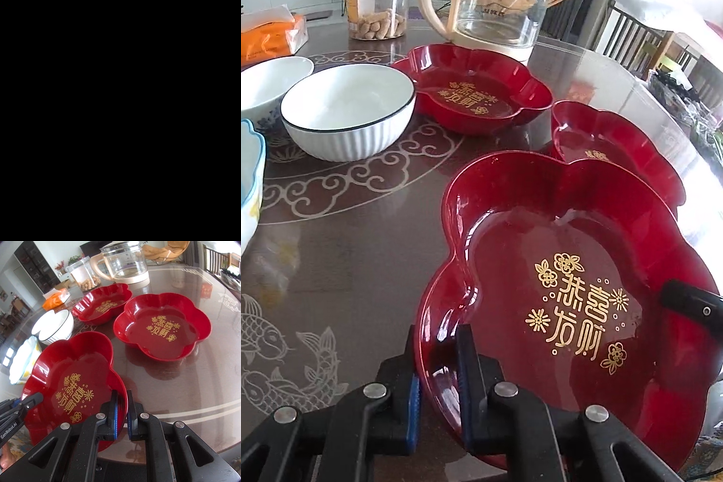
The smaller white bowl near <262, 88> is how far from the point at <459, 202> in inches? 11.2 in
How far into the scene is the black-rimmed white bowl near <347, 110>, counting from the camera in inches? 9.0 in
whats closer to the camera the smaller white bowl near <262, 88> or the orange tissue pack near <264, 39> The smaller white bowl
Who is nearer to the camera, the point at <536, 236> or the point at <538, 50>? The point at <536, 236>
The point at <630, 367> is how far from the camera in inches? 5.3 in
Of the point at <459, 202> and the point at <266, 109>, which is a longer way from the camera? The point at <266, 109>
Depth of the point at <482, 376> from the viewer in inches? 3.3 in
